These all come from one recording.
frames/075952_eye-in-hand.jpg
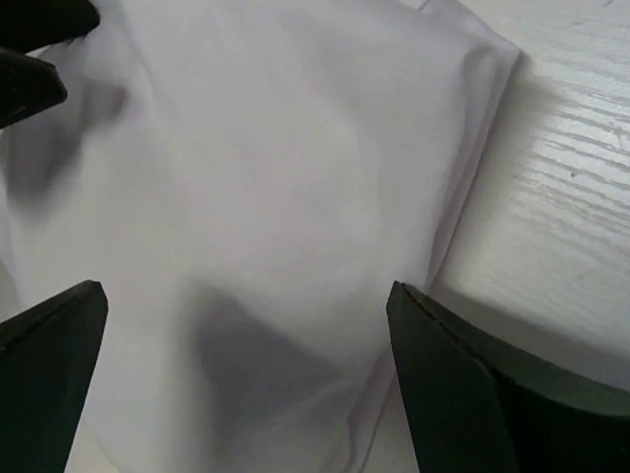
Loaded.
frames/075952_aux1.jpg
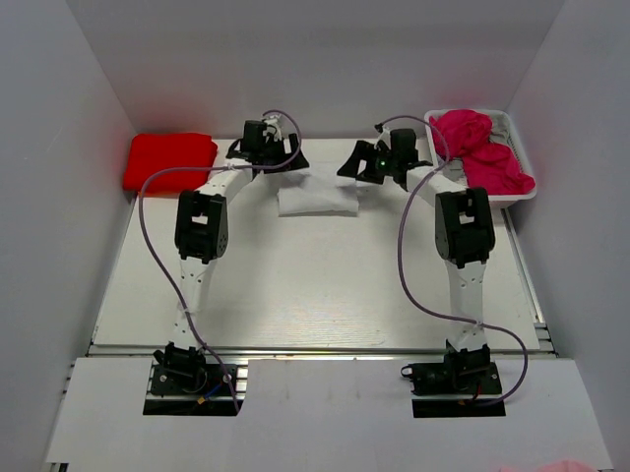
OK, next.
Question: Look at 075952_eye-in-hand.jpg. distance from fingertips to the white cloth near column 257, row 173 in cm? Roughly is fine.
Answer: 5 centimeters.

